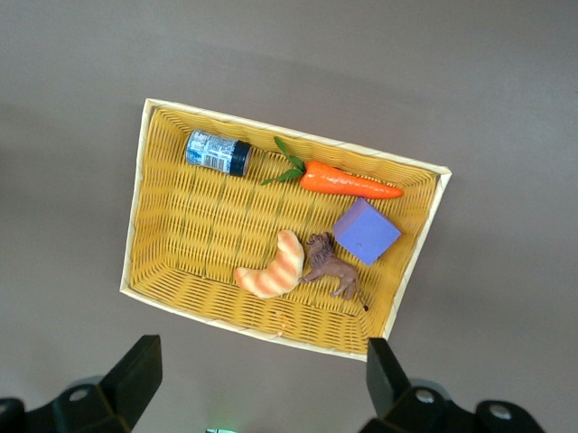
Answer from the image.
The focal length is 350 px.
With a close-up lens at one fixed working distance, which of the yellow basket @ (203,223) or the purple block @ (364,232) would take less scanning to image completely?
the purple block
Would recording the width of the purple block @ (364,232) in place of the width of the yellow basket @ (203,223) overestimate or underestimate the true width of the yellow basket @ (203,223)?
underestimate
If your gaze crosses the photo side to side and lands on the croissant earlier than the purple block @ (364,232), which edge is it heading toward, right or left?
right
Which way, right or left in the camera view, would the purple block @ (364,232) need to slide to close the horizontal gap with the croissant?
left
